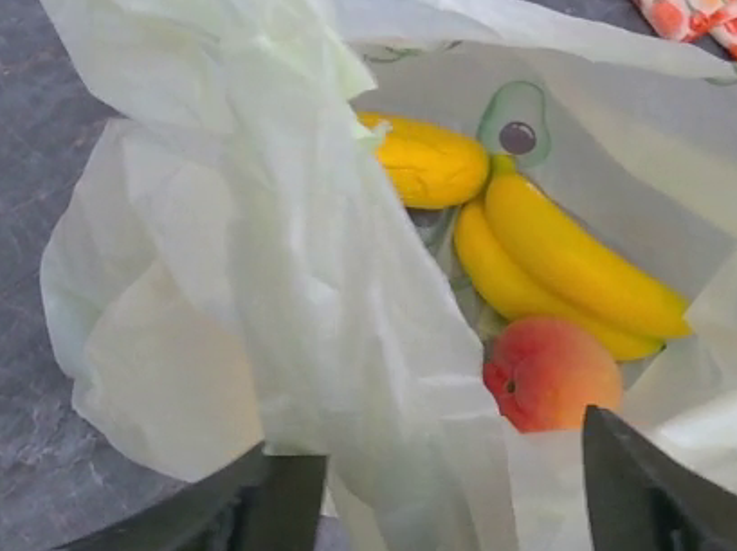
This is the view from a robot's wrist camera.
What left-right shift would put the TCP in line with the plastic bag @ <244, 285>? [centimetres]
3.7 cm to the left.
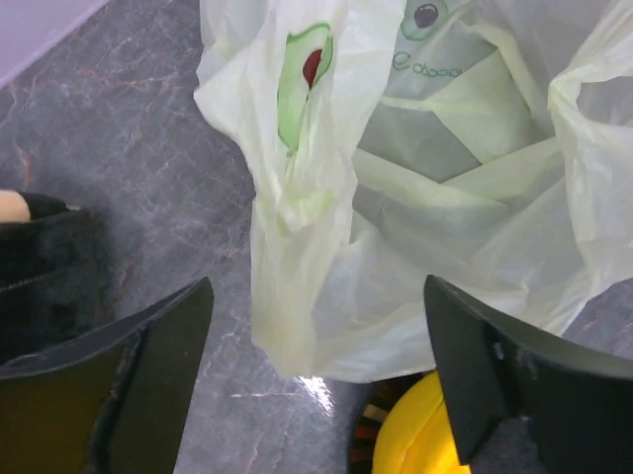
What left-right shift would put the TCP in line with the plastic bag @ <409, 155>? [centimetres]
8.4 cm to the right.
